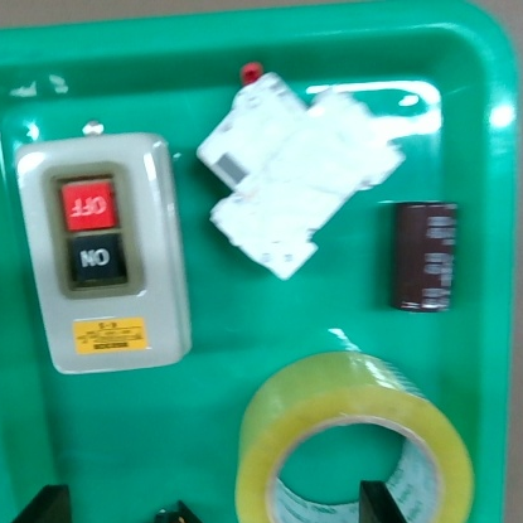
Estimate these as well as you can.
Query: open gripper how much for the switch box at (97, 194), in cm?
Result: 6.0 cm
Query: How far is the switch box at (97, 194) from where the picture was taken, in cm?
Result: 19.1 cm
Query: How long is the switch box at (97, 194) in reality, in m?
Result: 0.095 m
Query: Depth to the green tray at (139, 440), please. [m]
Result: 0.270 m
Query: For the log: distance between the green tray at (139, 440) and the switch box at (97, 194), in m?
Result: 0.142 m
